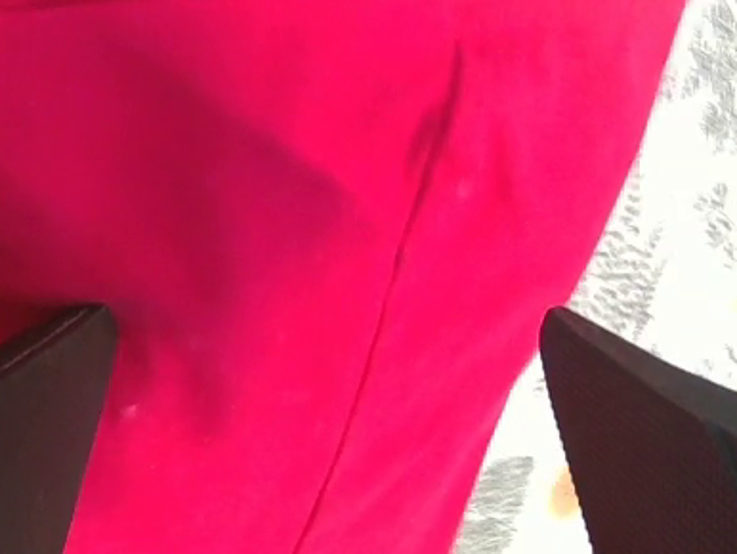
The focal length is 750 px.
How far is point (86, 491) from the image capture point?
0.535 ft

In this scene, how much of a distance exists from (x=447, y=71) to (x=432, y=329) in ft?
0.233

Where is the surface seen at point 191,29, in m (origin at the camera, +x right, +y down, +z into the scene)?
(-0.032, -0.045, 0.132)

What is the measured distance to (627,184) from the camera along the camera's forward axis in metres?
0.263

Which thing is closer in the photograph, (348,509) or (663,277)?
(348,509)

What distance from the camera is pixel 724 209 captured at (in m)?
0.322

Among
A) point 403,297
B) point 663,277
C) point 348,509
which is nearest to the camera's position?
point 403,297

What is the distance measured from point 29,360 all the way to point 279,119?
0.068 m

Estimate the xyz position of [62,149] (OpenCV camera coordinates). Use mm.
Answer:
(-54, -22, 128)

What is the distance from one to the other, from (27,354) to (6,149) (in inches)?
1.44

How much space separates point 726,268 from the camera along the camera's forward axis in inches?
13.56

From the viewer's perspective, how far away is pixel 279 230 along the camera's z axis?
163 millimetres

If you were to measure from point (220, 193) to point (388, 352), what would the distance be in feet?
0.236

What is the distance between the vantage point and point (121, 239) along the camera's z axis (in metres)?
0.142

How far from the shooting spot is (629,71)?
0.234 meters

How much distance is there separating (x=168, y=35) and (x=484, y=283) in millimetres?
119

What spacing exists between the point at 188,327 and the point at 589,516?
87 mm

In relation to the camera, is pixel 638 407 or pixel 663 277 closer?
pixel 638 407

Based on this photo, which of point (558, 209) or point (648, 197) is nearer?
point (558, 209)

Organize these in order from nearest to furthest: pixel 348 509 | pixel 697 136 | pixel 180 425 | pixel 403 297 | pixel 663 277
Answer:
pixel 180 425, pixel 403 297, pixel 348 509, pixel 697 136, pixel 663 277

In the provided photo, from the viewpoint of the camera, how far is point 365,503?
22.2cm

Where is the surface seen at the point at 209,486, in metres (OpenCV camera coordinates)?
(-0.039, 0.050, 0.182)

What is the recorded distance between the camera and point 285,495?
19.9 centimetres
